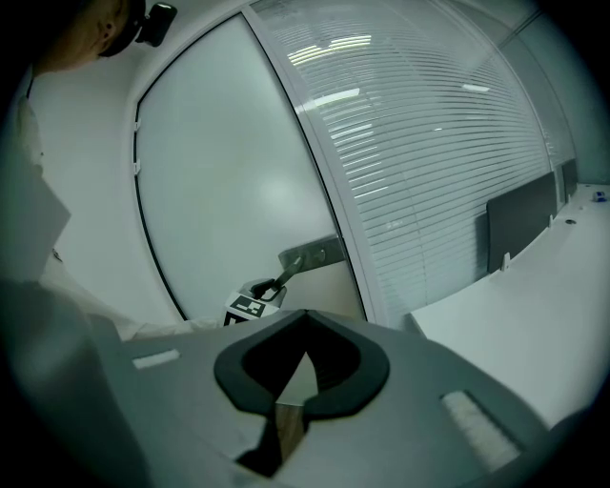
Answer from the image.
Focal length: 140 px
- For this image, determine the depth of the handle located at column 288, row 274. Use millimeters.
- Looks like 383 mm.
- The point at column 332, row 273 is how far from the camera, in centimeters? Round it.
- The depth is 39 cm.
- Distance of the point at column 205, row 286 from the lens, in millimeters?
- It's 482 mm away.
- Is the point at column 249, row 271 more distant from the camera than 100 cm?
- no
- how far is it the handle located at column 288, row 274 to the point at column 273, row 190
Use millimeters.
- They're about 229 mm apart.
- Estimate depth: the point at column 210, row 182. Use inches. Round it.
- Roughly 15 in from the viewpoint.
